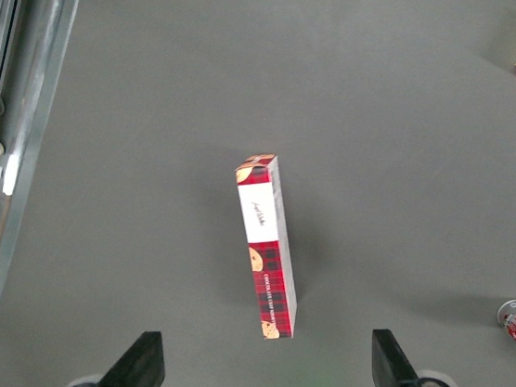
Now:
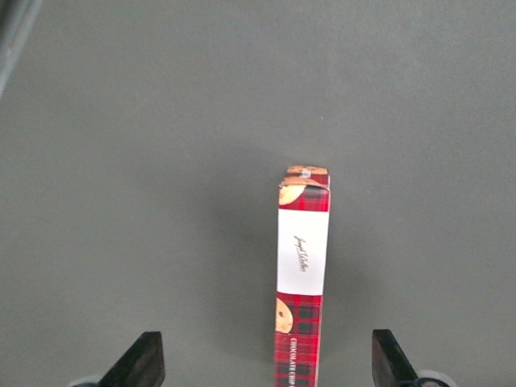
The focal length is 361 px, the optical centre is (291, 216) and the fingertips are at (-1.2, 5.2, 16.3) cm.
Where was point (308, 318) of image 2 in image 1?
[272, 258]
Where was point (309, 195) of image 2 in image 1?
[255, 172]
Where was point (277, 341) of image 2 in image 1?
[255, 279]
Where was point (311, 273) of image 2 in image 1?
[268, 225]
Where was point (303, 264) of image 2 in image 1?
[261, 220]
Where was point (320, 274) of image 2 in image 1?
[275, 225]
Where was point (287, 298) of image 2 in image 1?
[255, 246]
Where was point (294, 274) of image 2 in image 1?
[257, 228]
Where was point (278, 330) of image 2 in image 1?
[254, 270]
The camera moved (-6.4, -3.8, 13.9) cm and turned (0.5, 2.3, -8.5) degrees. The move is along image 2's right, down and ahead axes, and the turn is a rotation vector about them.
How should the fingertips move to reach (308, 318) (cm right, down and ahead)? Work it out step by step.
Same point in image 1: (272, 258)
Lens distortion: small
Corrected for the turn = (272, 258) rotated by (-0.5, -2.3, 8.5) degrees = (251, 257)
Parallax in y = 257 - 318 = -61 px
Pixels from centre = 257 - 216 = 41 px
Depth = (focal length * move down - pixels from centre * move ahead) / parallax = (361 * (-3.8) - 41 * 13.9) / (-61) = (-1371.8 - 569.9) / (-61) = -1941.7 / (-61) = 31.8 cm
Right of the camera = (x - centre x) * depth / focal length = (308 - 291) * 31.8 / 361 = 1.5 cm
Down from the camera = (y - centre y) * depth / focal length = (318 - 216) * 31.8 / 361 = 9.0 cm
Offset = (right, down, depth) - fingertips = (1.5, 9.0, 31.8) - (-1.2, 5.2, 16.3) = (2.7, 3.8, 15.5) cm
Is that point where the fingertips would close? no
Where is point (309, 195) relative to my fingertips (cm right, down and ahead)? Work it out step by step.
Same point in image 1: (255, 172)
Lens distortion: small
Corrected for the turn = (255, 172) rotated by (-0.5, -2.3, 8.5) degrees = (247, 169)
Parallax in x = 247 - 309 = -62 px
Pixels from centre = 247 - 291 = -44 px
Depth = (focal length * move right - pixels from centre * move ahead) / parallax = (361 * (-6.4) - (-44) * 13.9) / (-62) = (-2310.4 - (-611.6)) / (-62) = -1698.8 / (-62) = 27.4 cm
Right of the camera = (x - centre x) * depth / focal length = (309 - 291) * 27.4 / 361 = 1.4 cm
Down from the camera = (y - centre y) * depth / focal length = (195 - 216) * 27.4 / 361 = -1.6 cm
Offset = (right, down, depth) - fingertips = (1.4, -1.6, 27.4) - (-1.2, 5.2, 16.3) = (2.6, -6.8, 11.1) cm
Is that point where the fingertips would close? no
